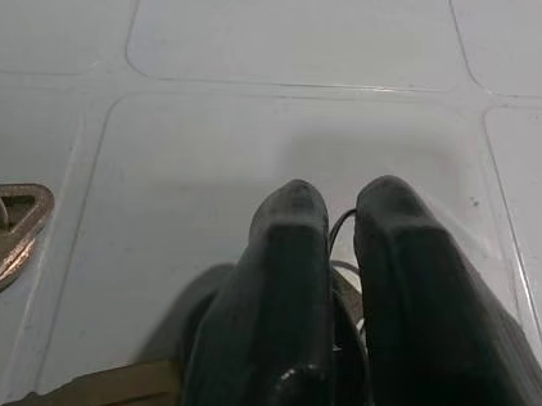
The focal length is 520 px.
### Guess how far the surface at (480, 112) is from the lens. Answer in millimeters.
Looks like 160 millimeters.

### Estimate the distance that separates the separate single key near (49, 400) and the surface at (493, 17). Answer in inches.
Approximately 7.4 inches.

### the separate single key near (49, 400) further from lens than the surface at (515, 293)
No.

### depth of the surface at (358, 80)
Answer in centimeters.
Estimated at 15.5 centimeters.

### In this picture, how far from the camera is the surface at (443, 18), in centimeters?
Close to 18.3 centimeters.

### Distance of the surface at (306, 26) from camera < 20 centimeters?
Yes.

